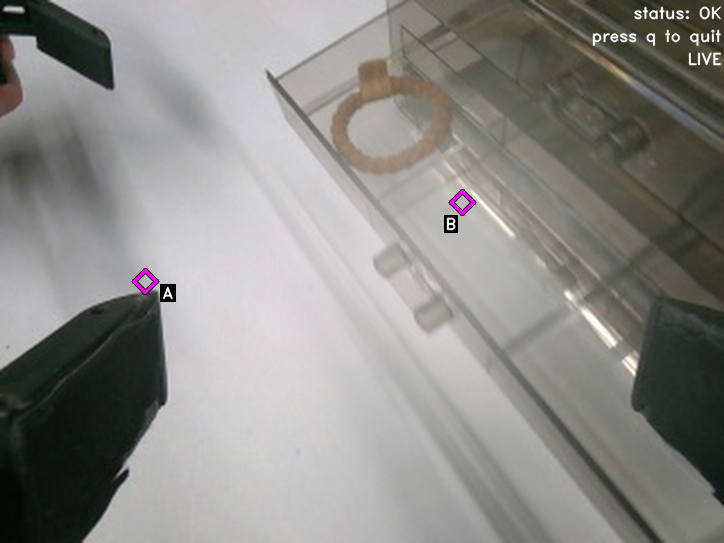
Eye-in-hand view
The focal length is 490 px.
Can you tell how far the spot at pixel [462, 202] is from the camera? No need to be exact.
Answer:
24 cm
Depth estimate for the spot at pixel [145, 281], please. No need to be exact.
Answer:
25 cm
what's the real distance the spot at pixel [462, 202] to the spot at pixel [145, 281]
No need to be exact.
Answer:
16 cm
